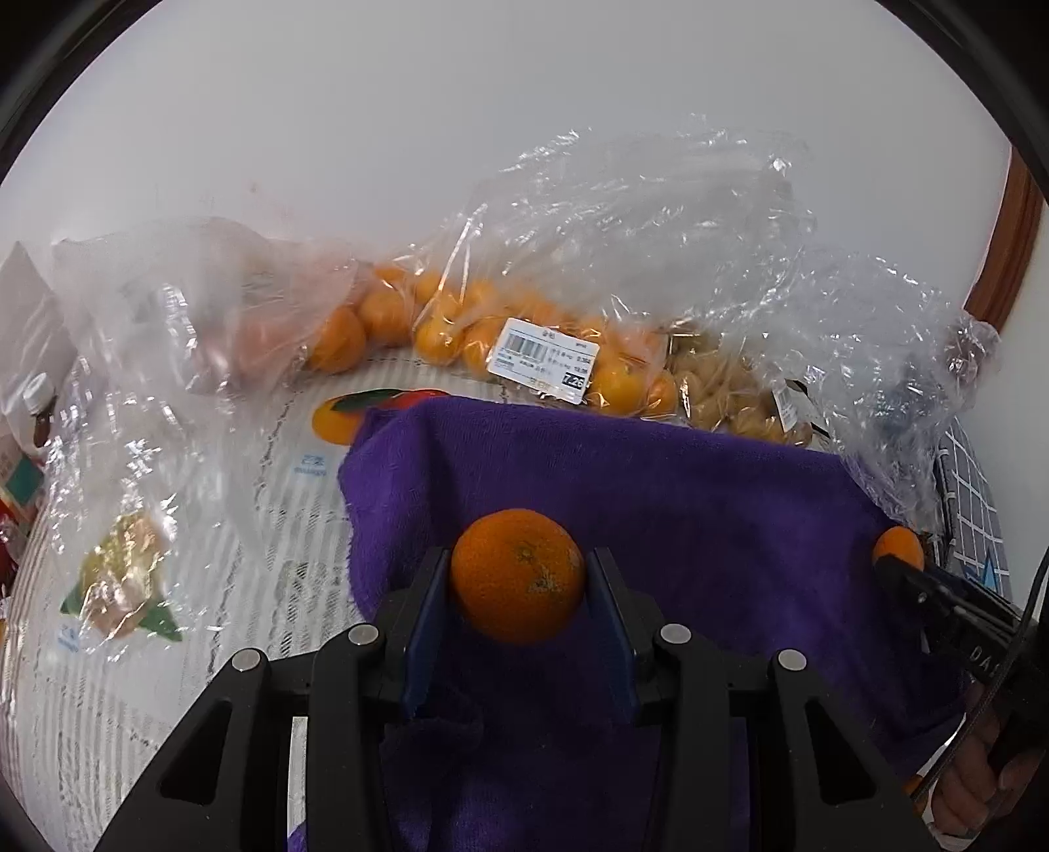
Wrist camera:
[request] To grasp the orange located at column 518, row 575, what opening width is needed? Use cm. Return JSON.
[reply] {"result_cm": 4.0}
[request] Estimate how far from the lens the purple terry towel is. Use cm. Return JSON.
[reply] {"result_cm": 19.2}
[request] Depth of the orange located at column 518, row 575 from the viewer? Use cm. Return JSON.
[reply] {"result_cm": 10.6}
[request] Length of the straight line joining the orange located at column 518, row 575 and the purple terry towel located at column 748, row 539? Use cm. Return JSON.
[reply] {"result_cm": 15.4}
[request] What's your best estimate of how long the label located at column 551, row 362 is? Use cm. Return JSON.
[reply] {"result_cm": 5.8}
